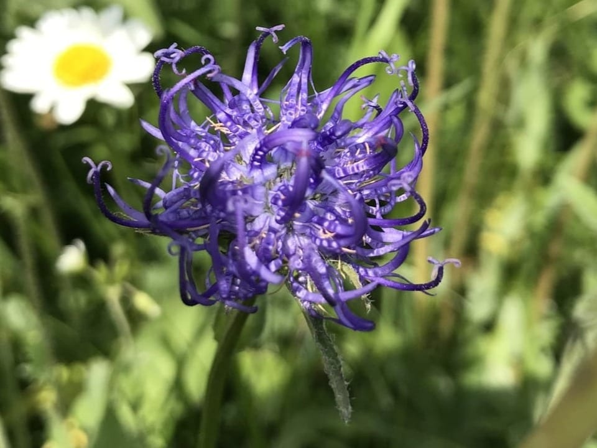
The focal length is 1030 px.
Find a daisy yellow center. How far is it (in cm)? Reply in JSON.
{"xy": [81, 65], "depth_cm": 24.6}
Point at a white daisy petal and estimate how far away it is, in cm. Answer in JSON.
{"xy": [136, 68], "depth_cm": 23.9}
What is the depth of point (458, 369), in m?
0.257
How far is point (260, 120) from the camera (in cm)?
16.6
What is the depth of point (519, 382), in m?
0.250
